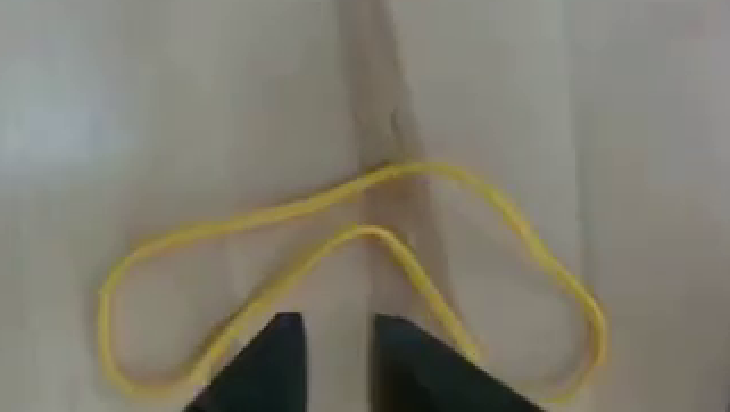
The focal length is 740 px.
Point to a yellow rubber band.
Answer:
[365, 233]

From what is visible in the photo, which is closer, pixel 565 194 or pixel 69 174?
pixel 69 174

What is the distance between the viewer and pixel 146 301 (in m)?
0.171

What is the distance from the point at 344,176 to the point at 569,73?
6.1 cm

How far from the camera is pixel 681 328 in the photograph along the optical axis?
7.92 inches

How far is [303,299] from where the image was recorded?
0.179 m

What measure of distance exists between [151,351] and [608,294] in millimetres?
116

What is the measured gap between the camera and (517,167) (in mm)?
187

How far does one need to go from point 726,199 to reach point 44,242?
0.559 feet

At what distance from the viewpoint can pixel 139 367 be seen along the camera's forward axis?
172 millimetres

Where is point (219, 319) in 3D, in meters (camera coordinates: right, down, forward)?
(-0.035, 0.027, 0.175)

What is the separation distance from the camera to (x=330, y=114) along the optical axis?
0.578 ft

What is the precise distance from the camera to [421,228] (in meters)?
0.184

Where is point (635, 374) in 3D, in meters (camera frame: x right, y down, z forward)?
(0.070, 0.044, 0.200)

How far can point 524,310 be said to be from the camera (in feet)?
0.629

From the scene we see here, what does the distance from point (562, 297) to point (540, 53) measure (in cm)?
6.1

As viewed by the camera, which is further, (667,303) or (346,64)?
(667,303)
